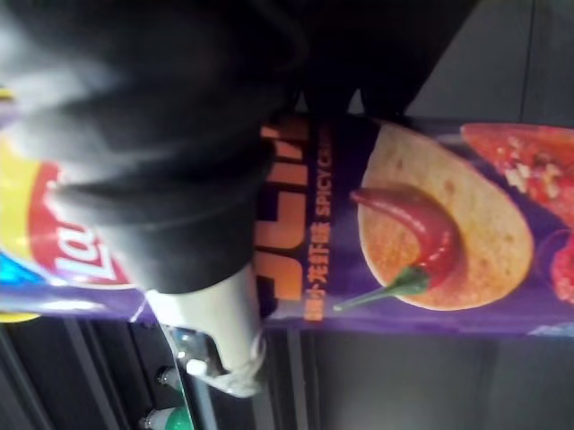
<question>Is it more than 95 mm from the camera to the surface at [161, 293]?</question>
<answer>nope</answer>
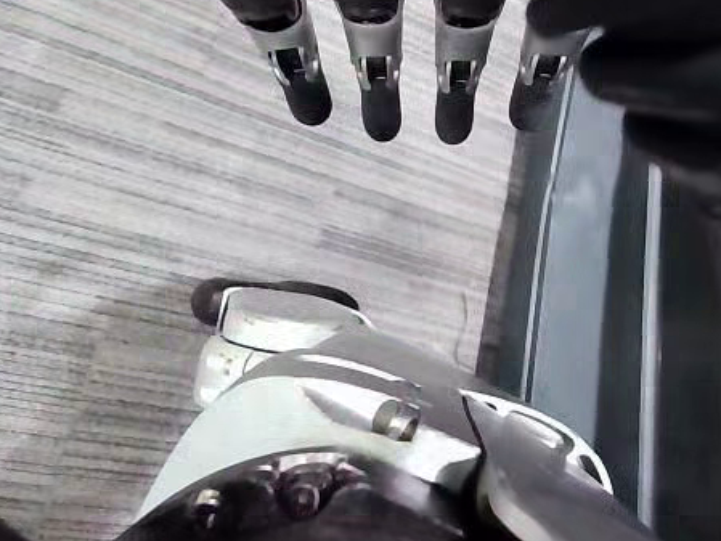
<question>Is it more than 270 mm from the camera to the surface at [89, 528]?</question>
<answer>yep</answer>
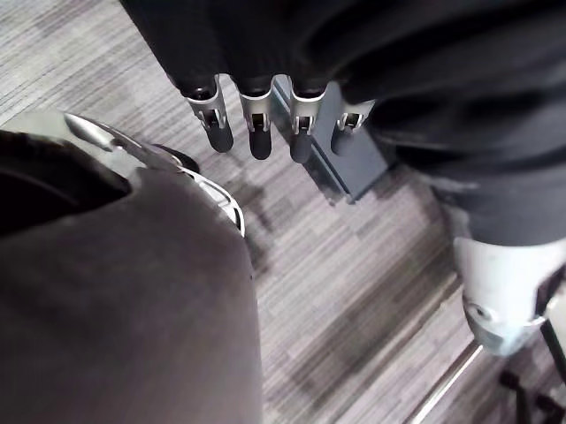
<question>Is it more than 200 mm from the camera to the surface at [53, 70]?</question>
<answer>yep</answer>
